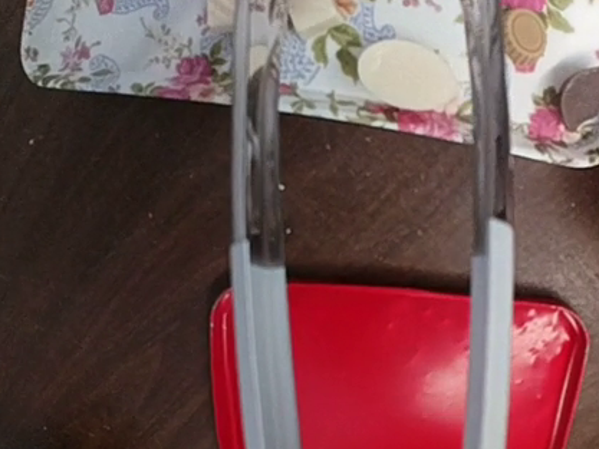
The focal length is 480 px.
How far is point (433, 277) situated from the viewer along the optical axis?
0.216m

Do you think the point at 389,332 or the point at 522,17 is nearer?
the point at 522,17

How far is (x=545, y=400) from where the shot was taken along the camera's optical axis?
0.703 ft

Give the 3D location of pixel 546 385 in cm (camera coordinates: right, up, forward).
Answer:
(12.4, -8.1, 21.2)

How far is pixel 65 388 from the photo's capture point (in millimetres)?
286

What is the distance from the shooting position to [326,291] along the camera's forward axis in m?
0.227

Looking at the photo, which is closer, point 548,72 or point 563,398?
point 548,72

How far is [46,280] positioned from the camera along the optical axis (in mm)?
269

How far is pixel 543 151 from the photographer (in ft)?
0.588

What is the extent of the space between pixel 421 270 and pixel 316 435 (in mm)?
111

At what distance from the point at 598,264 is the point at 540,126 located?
0.072 meters

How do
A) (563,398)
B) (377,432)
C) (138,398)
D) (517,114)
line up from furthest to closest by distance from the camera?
1. (138,398)
2. (377,432)
3. (563,398)
4. (517,114)

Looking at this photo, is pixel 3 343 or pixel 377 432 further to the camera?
pixel 3 343

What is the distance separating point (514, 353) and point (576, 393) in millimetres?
40

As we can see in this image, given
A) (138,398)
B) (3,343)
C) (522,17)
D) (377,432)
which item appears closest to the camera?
(522,17)

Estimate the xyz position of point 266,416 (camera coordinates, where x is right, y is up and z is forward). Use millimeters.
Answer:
(-5, -26, 62)

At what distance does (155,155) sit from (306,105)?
0.276ft

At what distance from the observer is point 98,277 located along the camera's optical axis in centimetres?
25.9

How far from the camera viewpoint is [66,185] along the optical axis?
252 millimetres

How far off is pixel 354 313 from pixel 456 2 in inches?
5.91

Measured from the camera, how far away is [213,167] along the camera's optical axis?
0.753 ft

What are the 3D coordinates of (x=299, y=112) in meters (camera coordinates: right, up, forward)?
(-0.001, 0.046, 0.197)

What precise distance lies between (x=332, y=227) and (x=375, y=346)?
0.062m
